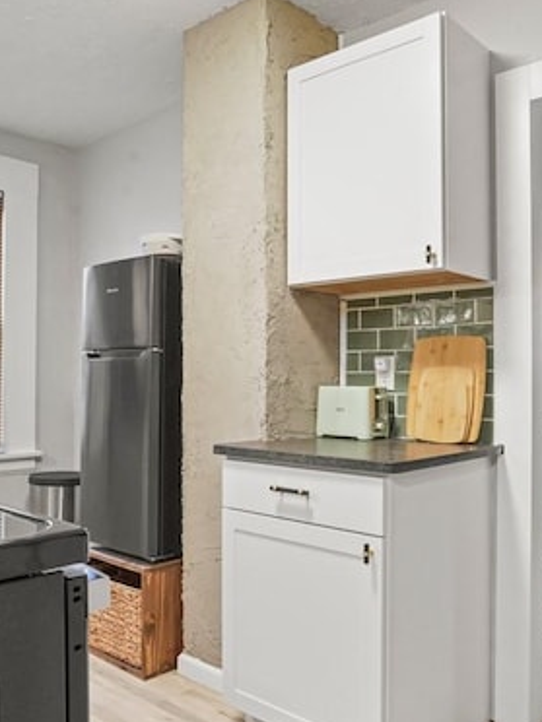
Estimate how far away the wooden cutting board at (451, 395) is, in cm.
239.3
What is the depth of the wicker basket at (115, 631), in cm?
272.5
